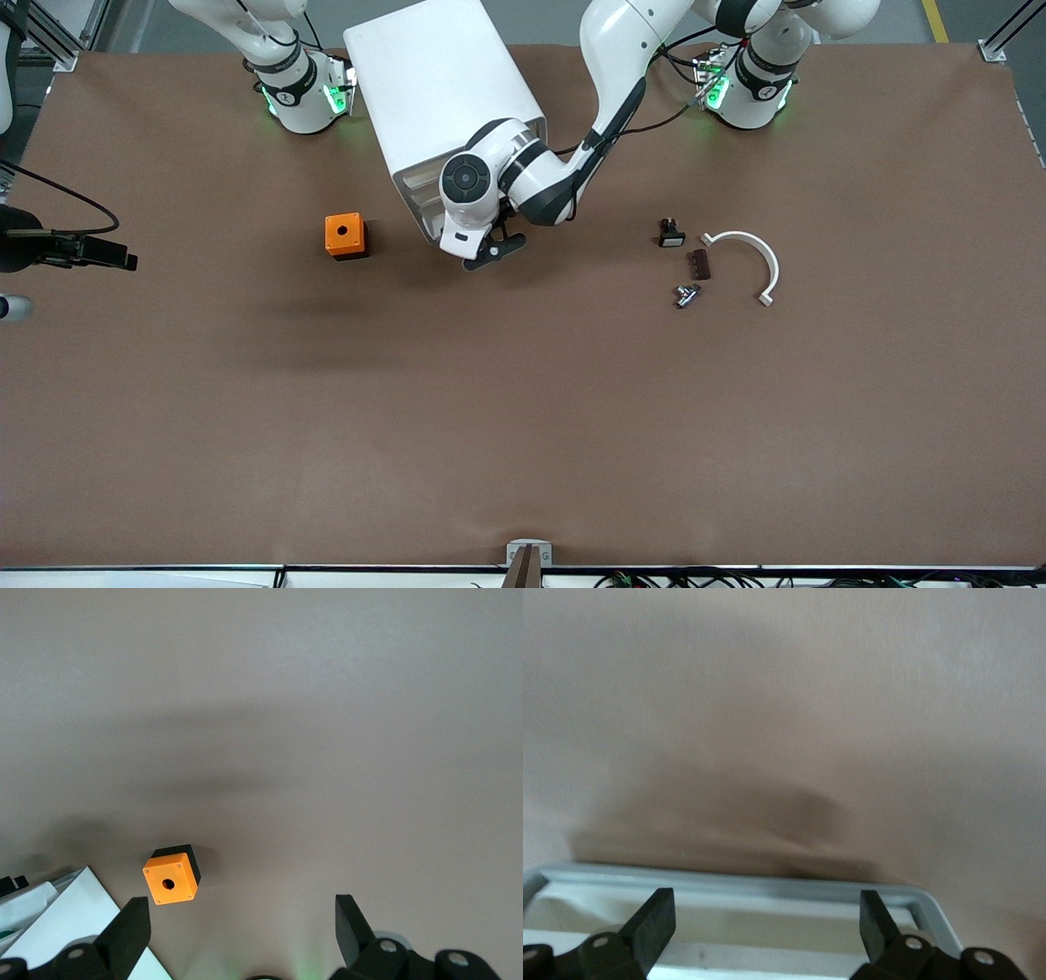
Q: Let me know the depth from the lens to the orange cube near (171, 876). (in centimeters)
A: About 53.9 cm.
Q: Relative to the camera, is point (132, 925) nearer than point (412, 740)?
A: Yes.
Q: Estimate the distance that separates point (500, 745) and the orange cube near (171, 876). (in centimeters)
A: About 58.8 cm.
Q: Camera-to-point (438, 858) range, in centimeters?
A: About 58.4 cm.
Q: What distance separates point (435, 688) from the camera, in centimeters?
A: About 48.9 cm.
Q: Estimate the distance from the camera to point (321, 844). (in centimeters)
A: About 58.2 cm.
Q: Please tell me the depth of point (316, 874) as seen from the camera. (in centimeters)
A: About 60.4 cm.
